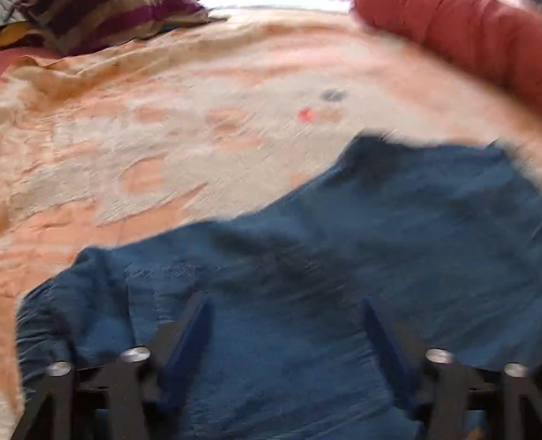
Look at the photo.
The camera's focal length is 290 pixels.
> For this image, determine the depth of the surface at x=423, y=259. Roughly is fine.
17 centimetres.
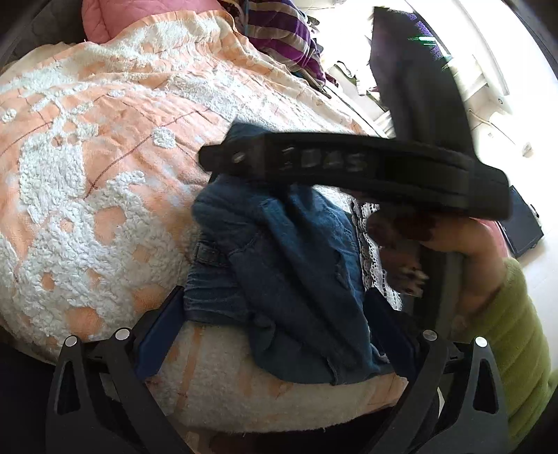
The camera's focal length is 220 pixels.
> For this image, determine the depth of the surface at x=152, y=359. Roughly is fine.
6 centimetres.
